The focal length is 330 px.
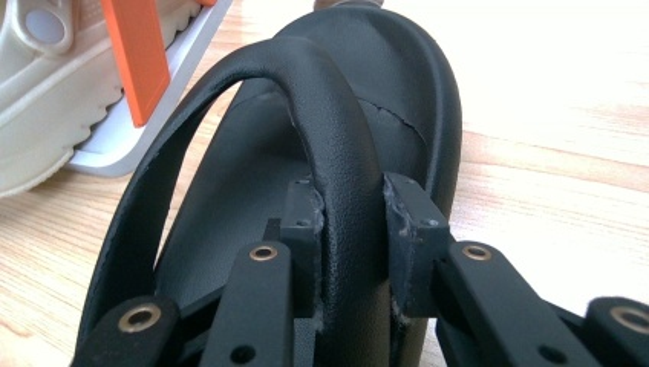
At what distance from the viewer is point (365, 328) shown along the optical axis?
3.17 inches

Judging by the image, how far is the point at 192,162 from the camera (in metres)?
0.196

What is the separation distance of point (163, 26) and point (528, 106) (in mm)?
225

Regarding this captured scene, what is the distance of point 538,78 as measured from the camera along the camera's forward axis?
17.2cm

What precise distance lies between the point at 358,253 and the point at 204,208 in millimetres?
106

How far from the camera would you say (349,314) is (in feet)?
0.262

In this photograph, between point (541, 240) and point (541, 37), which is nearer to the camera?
point (541, 240)

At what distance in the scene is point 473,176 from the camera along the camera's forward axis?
0.156 metres

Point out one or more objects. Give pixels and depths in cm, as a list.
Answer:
- cream clog (46, 84): 17.6 cm
- white rack (153, 121): 20.3 cm

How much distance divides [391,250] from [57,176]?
0.228 metres

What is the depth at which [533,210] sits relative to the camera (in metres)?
0.143

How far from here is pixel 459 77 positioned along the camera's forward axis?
18.1 cm

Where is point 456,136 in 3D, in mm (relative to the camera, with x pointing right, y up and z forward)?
(53, 19, 133)

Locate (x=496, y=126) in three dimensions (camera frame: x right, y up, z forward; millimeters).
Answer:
(86, 28, 165)

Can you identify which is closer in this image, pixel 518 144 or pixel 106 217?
pixel 518 144

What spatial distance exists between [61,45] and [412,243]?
0.683ft

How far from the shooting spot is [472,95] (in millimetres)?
175

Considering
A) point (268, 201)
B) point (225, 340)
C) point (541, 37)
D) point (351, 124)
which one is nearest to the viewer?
point (225, 340)
